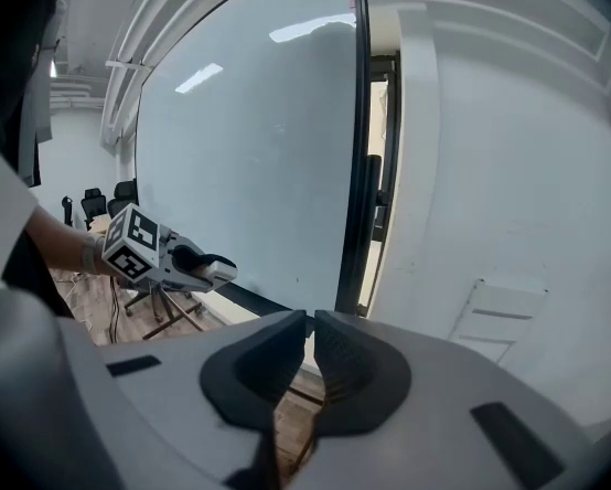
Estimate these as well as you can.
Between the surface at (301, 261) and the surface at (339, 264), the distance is 72 mm.
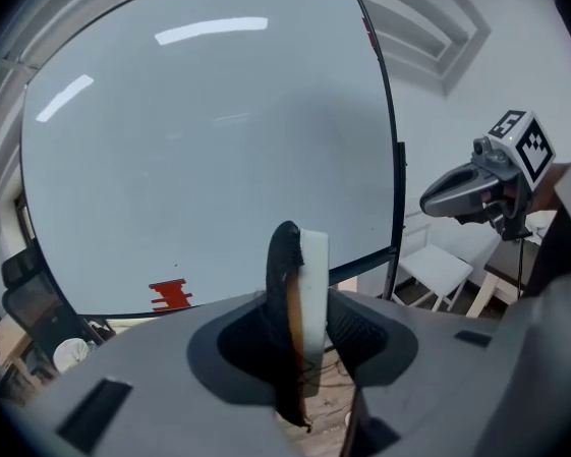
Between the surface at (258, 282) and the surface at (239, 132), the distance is 323 mm.
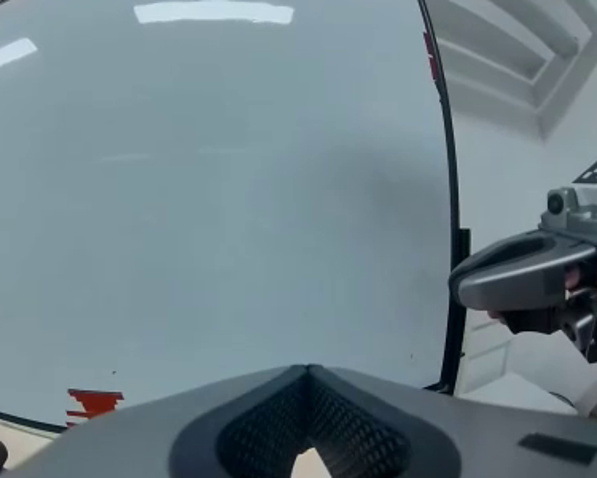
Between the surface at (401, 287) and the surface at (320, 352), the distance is 169 mm.
